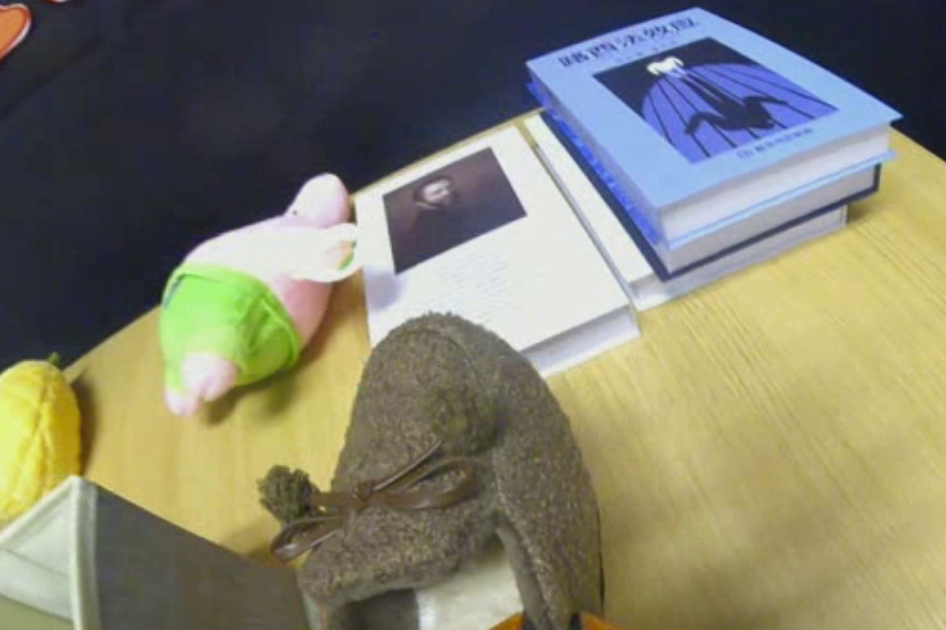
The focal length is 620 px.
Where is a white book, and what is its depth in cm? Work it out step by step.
Location: (483, 252)
Edge pixels: (367, 321), (583, 226)
Size in pixels = √((583 - 367)² + (321 - 226)²) = 236 px
Real size ≈ 16.2 cm
Depth = focal length × real size / size in pixels = 620 × 16.2 / 236 = 42.6 cm
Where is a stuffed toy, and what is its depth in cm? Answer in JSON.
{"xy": [256, 277], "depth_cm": 37.6}
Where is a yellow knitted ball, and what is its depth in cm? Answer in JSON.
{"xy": [36, 394], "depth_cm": 42.0}
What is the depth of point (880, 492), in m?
0.272
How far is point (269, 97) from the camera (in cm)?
55.1
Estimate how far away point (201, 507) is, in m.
0.388
